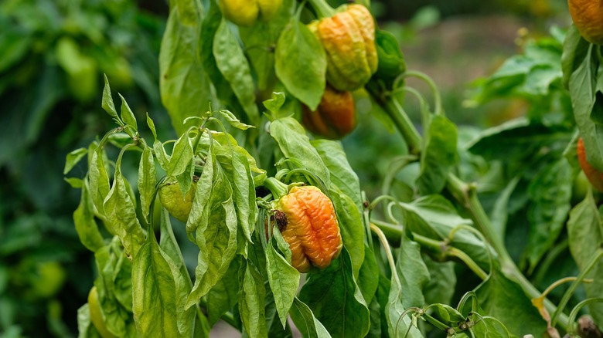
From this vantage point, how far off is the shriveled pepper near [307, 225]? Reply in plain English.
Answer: The z-distance from the camera to the shriveled pepper near [307, 225] is 969mm.
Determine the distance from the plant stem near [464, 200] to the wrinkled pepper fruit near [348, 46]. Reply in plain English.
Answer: The distance separating the plant stem near [464, 200] and the wrinkled pepper fruit near [348, 46] is roughly 245mm.
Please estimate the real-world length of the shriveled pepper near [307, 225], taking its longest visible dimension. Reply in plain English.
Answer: In real life, the shriveled pepper near [307, 225] is about 86mm long.
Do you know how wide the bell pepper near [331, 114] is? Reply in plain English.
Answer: To grasp the bell pepper near [331, 114], the gripper must open about 57mm.
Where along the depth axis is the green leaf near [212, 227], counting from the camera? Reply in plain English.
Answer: The green leaf near [212, 227] is at a depth of 937mm.
